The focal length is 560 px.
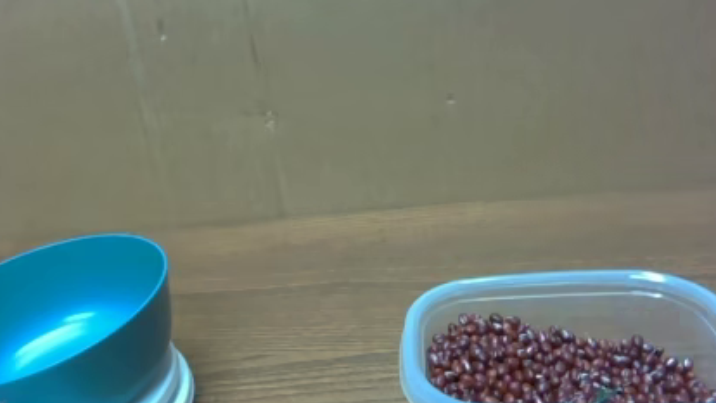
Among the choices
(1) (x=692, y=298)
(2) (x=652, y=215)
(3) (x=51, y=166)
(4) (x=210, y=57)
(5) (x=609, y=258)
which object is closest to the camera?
(1) (x=692, y=298)

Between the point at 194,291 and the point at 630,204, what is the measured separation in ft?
1.41

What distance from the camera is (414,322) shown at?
0.31 meters

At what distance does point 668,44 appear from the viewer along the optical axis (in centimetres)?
55.6

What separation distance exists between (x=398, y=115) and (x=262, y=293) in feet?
0.78

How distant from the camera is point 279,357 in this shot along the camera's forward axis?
412mm

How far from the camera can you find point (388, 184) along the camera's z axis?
2.066ft

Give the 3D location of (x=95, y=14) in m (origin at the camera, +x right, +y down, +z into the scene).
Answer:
(-0.284, -0.203, 0.587)

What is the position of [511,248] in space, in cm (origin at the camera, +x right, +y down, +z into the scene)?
(13.6, 4.3, 52.6)

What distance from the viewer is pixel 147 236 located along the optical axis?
2.158 ft

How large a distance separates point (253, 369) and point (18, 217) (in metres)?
0.48

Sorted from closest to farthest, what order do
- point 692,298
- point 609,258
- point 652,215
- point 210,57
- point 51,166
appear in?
point 692,298 < point 609,258 < point 652,215 < point 210,57 < point 51,166

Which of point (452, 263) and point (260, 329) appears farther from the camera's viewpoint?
point (452, 263)

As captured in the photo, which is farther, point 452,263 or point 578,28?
point 578,28

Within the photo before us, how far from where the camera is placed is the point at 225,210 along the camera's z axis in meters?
0.66

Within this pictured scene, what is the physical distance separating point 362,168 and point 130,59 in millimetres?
283

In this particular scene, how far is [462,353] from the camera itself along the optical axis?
30.9 centimetres

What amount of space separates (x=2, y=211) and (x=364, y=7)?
532 mm

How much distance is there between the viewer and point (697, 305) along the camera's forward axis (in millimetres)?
308

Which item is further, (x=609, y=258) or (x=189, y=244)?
(x=189, y=244)

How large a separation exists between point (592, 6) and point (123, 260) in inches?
18.41

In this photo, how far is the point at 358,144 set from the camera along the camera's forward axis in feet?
2.02

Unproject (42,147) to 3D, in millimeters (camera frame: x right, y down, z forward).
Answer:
(-388, -67, 651)
